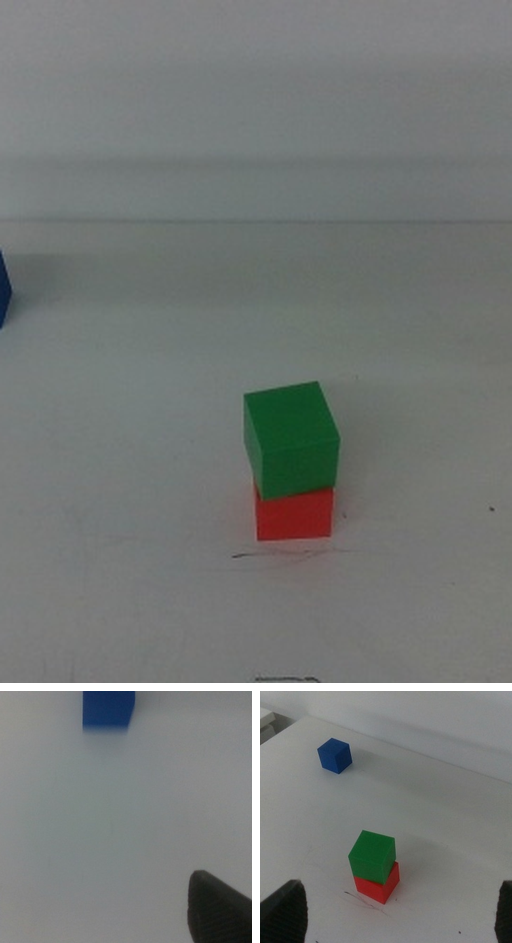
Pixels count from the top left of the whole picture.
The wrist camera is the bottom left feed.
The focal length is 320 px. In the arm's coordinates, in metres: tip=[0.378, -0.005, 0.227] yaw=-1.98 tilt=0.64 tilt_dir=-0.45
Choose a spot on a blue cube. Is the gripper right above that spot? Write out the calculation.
Blue cube: pixel (107, 709)
Going straight down, the gripper lands at: (88, 898)
Error right in the picture ≈ 0.025 m
Error up in the picture ≈ 0.178 m
Picture right, in the arm's axes = (cos(yaw), sin(yaw)) = (cos(-1.98), sin(-1.98)) = (-0.398, -0.917)
Picture up, in the arm's axes = (-sin(yaw), cos(yaw)) = (0.917, -0.398)
Move = error right × picture right + error up × picture up = 0.025 × (-0.398, -0.917) + 0.178 × (0.917, -0.398) = (0.153, -0.094) m
Goal = tip + move = (0.378, -0.005) + (0.153, -0.094) = (0.531, -0.099) m
Distance to move = √(0.153² + (-0.094)²) = 0.180 m
Lined up (within 0.02 m)? 0.180 ≥ 0.02, so no
